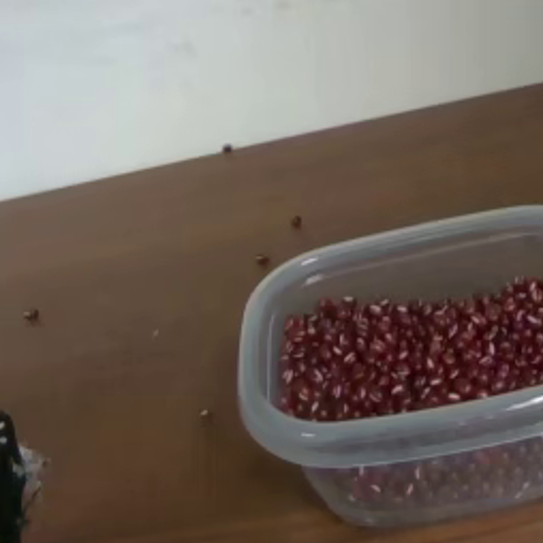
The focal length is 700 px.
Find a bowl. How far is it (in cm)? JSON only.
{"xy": [477, 456], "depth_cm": 24.0}
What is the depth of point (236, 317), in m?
0.413
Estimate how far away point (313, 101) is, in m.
0.620
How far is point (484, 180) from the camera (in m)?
0.499
